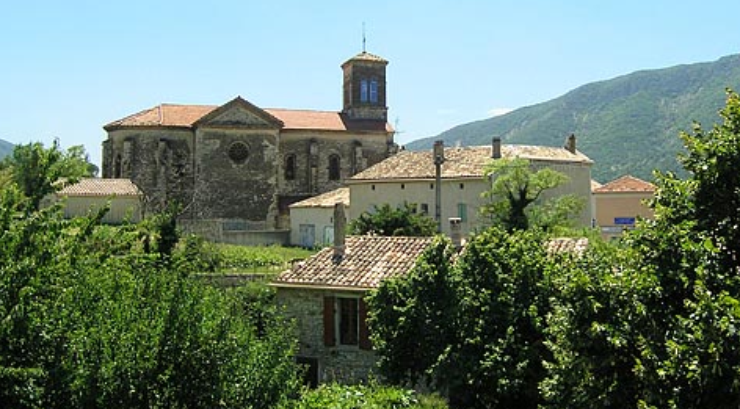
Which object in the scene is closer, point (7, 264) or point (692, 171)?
point (692, 171)

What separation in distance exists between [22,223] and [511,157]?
109 feet

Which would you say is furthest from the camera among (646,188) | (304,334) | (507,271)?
(646,188)

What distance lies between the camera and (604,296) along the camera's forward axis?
8.25m

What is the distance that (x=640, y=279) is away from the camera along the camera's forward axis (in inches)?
311

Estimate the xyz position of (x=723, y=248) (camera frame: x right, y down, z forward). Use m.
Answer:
(3.55, 0.44, 7.79)

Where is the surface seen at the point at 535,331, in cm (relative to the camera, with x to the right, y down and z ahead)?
(316, 243, 1496)

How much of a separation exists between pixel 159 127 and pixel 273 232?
38.4 ft

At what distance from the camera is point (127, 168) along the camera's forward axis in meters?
54.5

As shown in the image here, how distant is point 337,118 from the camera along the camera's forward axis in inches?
2441

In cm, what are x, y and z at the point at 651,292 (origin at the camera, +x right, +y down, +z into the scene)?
(283, 88, 783)

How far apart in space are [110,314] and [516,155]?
108 ft

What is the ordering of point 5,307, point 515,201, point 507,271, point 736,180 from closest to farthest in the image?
point 736,180 → point 5,307 → point 507,271 → point 515,201

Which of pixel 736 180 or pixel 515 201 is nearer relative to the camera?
pixel 736 180

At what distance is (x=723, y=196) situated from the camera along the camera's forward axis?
7.90 meters

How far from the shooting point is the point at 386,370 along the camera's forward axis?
16517mm

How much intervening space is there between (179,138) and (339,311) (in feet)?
116

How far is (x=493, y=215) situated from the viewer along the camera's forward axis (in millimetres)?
37149

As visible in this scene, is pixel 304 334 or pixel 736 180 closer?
pixel 736 180

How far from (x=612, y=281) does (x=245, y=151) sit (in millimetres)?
48792

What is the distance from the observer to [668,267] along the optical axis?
7955 mm

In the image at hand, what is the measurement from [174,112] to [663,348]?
2068 inches

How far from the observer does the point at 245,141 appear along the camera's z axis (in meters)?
55.4
